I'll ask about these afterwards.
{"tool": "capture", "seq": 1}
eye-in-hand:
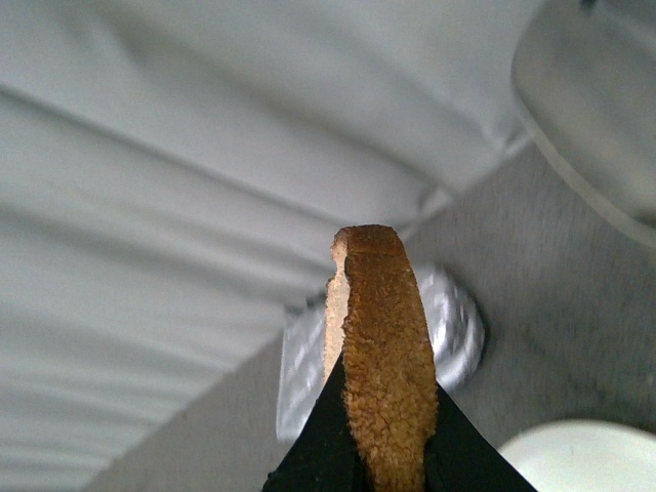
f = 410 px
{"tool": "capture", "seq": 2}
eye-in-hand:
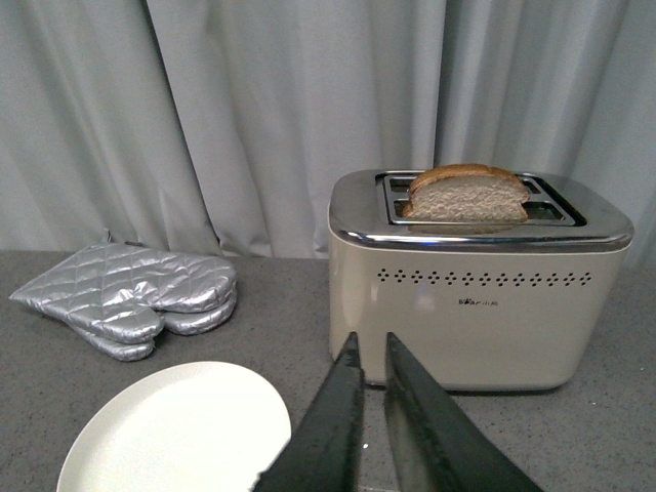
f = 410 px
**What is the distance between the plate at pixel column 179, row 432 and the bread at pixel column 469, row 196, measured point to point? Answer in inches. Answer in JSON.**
{"answer_in": 13.2}

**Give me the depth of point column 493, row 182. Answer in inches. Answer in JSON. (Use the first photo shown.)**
{"answer_in": 15.2}

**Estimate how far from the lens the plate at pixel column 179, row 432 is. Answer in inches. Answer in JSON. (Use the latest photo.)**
{"answer_in": 14.9}

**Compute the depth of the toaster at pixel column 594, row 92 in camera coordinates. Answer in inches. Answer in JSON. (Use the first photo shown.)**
{"answer_in": 5.5}

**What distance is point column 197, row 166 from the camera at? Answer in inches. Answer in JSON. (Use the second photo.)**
{"answer_in": 21.4}

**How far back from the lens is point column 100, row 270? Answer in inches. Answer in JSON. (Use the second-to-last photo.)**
{"answer_in": 17.6}

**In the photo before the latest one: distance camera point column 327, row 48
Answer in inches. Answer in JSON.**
{"answer_in": 12.2}

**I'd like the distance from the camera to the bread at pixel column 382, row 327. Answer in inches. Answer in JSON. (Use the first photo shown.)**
{"answer_in": 3.1}

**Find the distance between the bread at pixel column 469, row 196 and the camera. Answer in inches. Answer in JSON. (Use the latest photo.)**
{"answer_in": 13.0}

